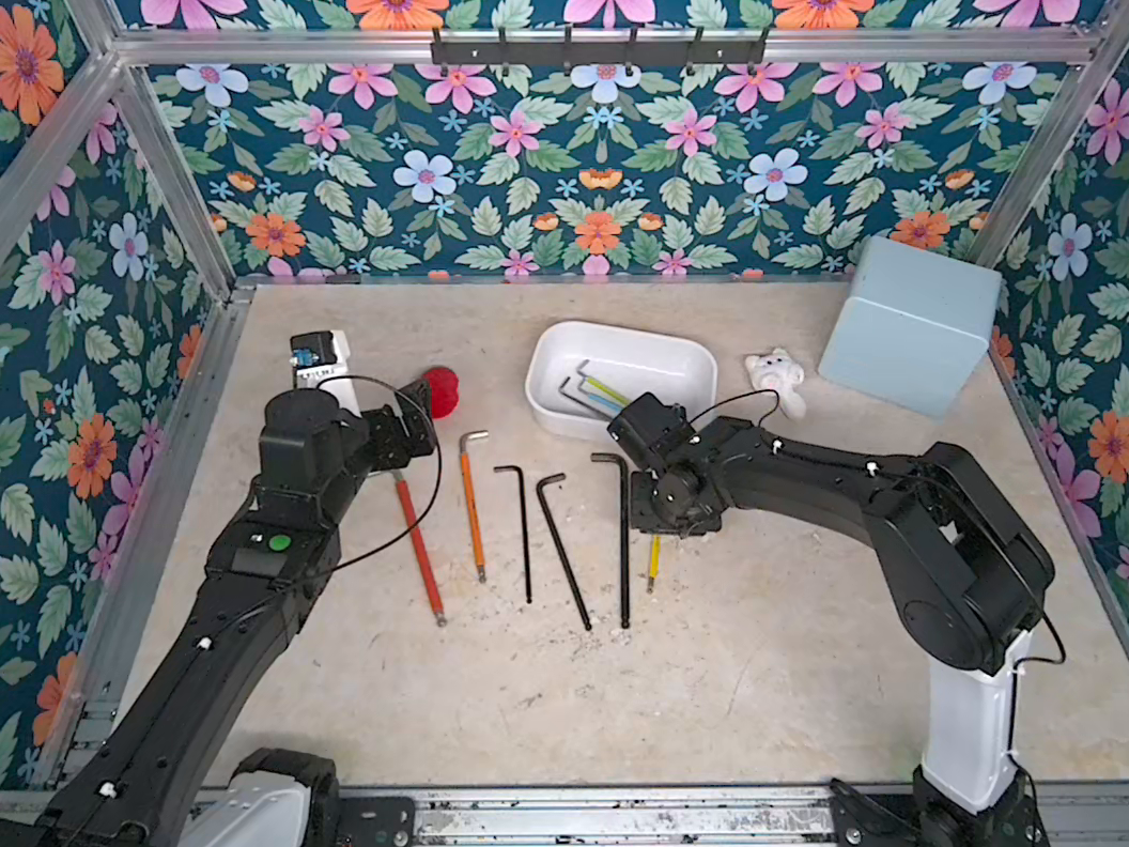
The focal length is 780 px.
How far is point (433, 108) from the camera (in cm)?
103.6
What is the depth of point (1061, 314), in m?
1.055
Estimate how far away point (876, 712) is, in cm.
83.2
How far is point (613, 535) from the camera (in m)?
0.956
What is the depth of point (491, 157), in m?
1.097
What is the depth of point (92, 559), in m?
0.950
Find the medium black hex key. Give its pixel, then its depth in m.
(560, 543), 0.951 m
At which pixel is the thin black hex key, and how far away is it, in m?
(496, 467), 1.016 m
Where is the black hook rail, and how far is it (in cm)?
(566, 54), 94.5 cm
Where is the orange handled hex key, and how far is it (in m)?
(476, 433), 1.046 m
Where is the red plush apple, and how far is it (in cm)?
(441, 381), 109.2 cm
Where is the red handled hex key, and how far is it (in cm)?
(441, 618), 89.3 cm
